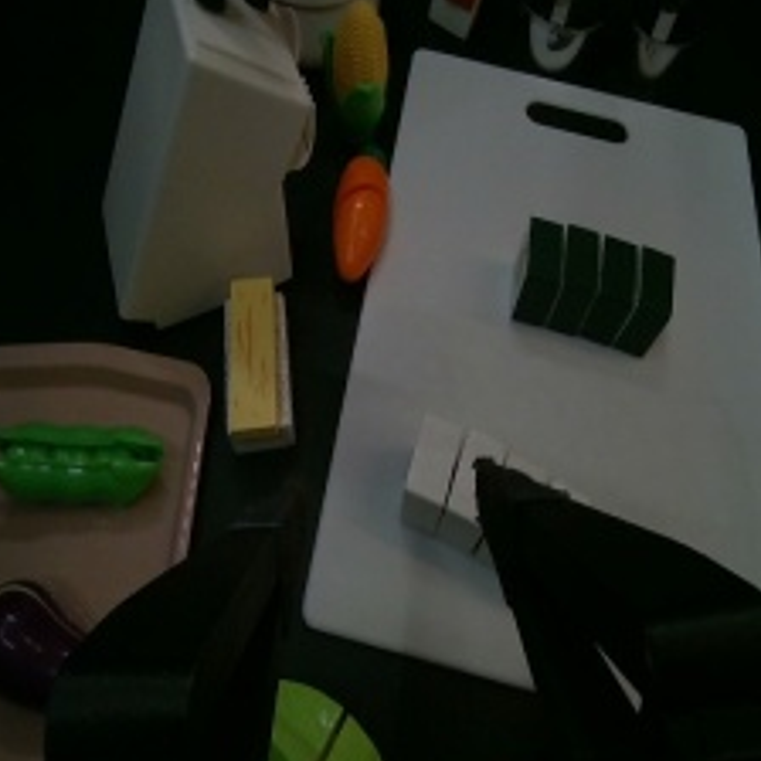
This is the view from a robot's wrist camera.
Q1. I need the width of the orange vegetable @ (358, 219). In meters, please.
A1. 0.034 m

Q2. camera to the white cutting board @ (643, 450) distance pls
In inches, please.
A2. 13.2 in

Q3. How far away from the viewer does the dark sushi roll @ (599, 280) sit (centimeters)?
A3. 32.5 cm

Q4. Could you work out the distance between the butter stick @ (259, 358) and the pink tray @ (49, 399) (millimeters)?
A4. 141 mm

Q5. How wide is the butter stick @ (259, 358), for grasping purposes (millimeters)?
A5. 35 mm

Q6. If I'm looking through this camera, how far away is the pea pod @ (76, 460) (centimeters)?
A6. 29.6 cm

